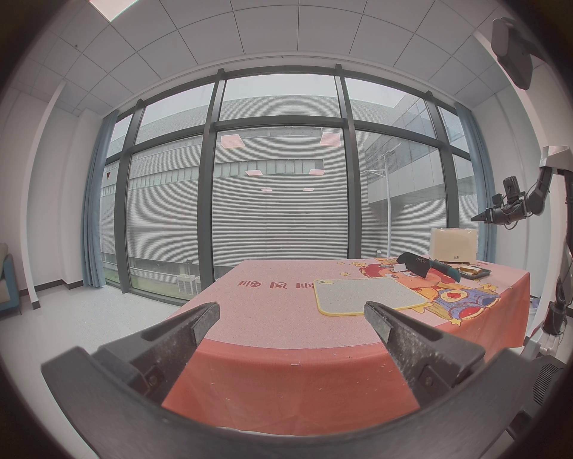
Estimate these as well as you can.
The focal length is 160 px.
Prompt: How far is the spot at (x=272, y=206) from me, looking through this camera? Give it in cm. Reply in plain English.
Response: The spot at (x=272, y=206) lies at roughly 154.3 cm from the camera.

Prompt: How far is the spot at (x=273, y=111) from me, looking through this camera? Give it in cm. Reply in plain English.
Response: The spot at (x=273, y=111) lies at roughly 149.5 cm from the camera.

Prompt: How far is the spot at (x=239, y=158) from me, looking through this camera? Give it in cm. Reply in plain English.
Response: The spot at (x=239, y=158) lies at roughly 153.4 cm from the camera.

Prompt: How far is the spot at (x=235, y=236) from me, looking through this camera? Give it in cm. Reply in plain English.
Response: The spot at (x=235, y=236) lies at roughly 156.0 cm from the camera.

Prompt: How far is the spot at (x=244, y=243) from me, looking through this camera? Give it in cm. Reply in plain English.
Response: The spot at (x=244, y=243) lies at roughly 155.9 cm from the camera.

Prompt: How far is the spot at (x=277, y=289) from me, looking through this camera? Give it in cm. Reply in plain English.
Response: The spot at (x=277, y=289) lies at roughly 41.5 cm from the camera.

